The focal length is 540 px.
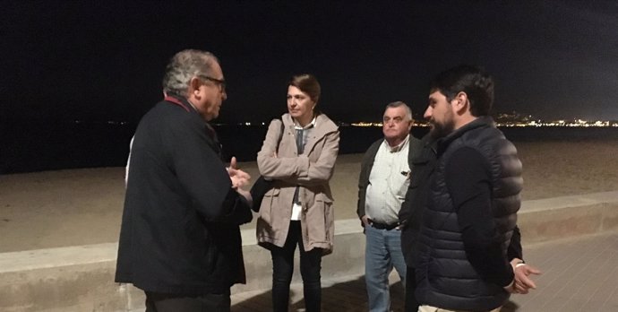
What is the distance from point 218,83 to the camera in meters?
2.47

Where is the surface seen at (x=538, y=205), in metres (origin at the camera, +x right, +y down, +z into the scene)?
(2.94, 0.64, 6.93)

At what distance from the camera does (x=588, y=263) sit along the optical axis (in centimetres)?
607

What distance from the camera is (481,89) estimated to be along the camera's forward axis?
2324 millimetres

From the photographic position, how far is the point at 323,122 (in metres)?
3.85

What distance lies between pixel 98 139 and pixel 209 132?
80472 mm

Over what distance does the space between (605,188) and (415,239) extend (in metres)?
10.4

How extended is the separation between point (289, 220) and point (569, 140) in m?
34.3

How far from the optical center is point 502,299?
2.40 metres

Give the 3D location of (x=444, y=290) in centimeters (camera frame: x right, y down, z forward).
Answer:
(58, 57, 232)

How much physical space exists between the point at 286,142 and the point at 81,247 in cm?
213

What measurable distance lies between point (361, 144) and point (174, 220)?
52327mm

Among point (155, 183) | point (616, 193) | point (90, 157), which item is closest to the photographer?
point (155, 183)

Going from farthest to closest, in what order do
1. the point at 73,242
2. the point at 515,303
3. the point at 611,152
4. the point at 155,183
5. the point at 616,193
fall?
the point at 611,152 > the point at 616,193 > the point at 73,242 > the point at 515,303 > the point at 155,183

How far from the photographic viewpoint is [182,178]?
2.23m

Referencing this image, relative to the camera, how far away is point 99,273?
13.7 feet

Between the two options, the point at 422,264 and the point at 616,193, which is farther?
the point at 616,193

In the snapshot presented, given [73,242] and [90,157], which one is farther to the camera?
[90,157]

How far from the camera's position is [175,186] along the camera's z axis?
229 centimetres

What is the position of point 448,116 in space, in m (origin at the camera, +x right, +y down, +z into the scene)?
(0.60, -0.17, 2.35)

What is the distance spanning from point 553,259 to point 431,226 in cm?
452

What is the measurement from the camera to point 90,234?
7176 millimetres

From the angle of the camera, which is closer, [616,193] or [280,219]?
[280,219]
